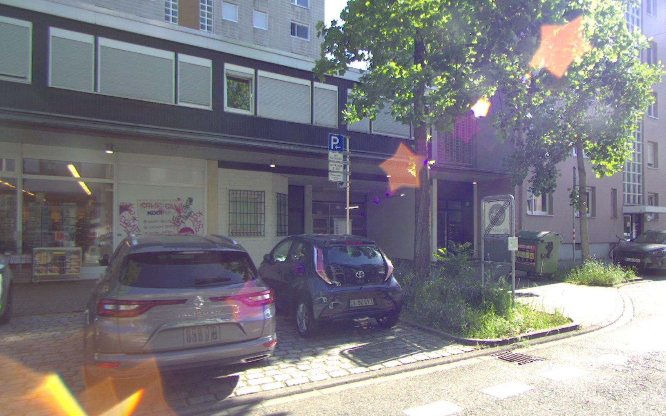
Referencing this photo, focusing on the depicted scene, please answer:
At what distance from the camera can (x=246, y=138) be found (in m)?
13.5

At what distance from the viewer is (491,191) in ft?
57.7

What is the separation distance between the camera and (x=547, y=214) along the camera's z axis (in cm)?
1775

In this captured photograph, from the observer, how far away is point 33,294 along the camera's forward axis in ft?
28.3

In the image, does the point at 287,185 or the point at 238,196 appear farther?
the point at 287,185

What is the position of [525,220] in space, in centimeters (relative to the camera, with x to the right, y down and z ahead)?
(828, 53, 1705)

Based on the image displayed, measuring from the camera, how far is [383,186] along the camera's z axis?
18727 millimetres

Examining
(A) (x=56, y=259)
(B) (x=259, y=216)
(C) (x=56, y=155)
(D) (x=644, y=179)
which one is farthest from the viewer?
(D) (x=644, y=179)

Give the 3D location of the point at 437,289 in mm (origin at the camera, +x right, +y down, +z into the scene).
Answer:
(2042, 1537, 7749)

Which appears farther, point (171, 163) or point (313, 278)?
point (171, 163)

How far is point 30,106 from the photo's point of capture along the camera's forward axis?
1090 centimetres

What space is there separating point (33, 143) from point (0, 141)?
670 mm

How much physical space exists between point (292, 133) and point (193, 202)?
412cm

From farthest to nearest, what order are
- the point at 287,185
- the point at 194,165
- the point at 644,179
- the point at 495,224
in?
the point at 644,179 → the point at 287,185 → the point at 194,165 → the point at 495,224

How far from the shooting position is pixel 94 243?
1154 cm

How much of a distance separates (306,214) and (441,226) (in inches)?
243

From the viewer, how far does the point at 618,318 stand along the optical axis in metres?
7.03

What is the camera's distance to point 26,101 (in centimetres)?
1086

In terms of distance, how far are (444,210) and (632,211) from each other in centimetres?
1172

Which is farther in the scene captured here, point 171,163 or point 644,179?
point 644,179

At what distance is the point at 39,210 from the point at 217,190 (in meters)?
4.63

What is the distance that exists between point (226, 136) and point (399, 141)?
7069 mm

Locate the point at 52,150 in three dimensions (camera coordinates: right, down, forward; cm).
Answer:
(-748, -147, 1106)
